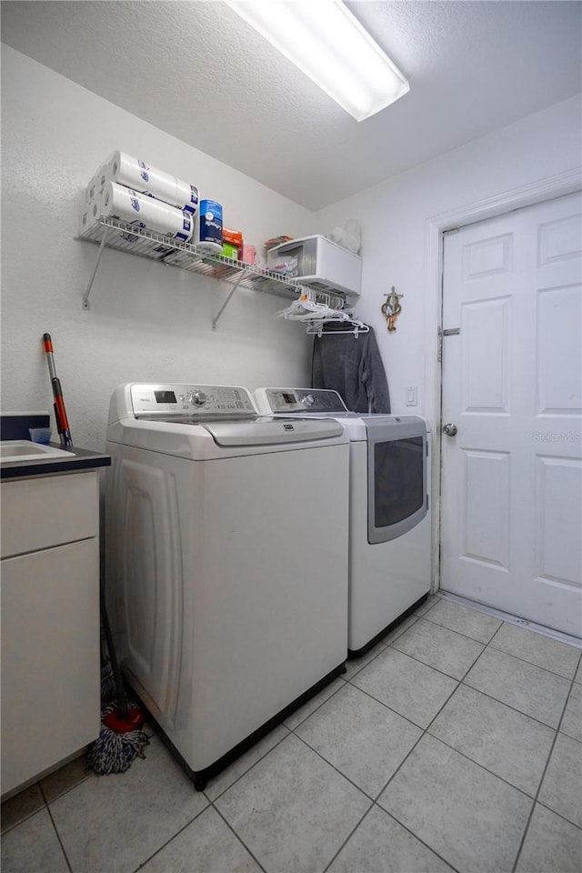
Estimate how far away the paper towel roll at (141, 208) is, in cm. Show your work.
Opposite edges: (91, 201), (193, 231)
Real span ≈ 39.6 cm
Span in pixels = √((193 - 91)² + (231 - 201)²) = 106 px
Focal length ≈ 380 px
Depth = focal length × real span / span in pixels = 380 × 39.6 / 106 = 142.0 cm
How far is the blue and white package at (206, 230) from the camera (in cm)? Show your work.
Opposite edges: (210, 200), (208, 254)
Real span ≈ 23.7 cm
Span in pixels = √((210 - 208)² + (254 - 200)²) = 54 px
Depth = focal length × real span / span in pixels = 380 × 23.7 / 54 = 166.8 cm
